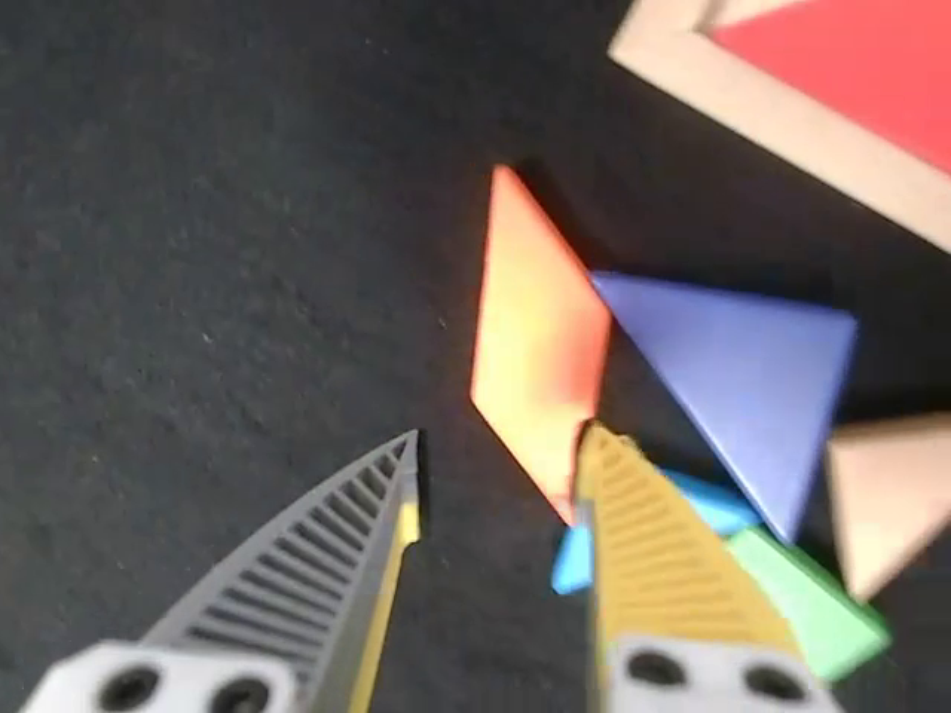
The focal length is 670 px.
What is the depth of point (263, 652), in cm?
7.9
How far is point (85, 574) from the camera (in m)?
0.176
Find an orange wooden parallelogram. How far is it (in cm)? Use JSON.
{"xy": [538, 333], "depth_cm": 13.5}
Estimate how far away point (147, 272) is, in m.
0.145
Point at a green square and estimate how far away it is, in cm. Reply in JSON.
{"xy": [816, 608], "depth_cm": 13.7}
